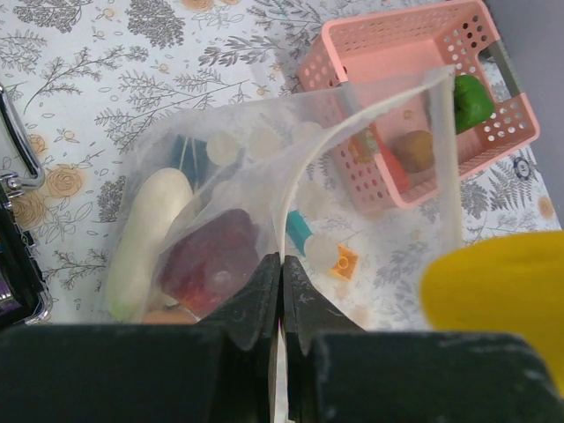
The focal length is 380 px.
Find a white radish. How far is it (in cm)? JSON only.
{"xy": [164, 197], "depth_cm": 30.3}
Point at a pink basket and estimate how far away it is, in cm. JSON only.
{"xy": [379, 46], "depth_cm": 50.5}
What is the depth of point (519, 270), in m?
0.121
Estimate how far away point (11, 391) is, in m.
0.030
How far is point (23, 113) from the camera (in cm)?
32.6
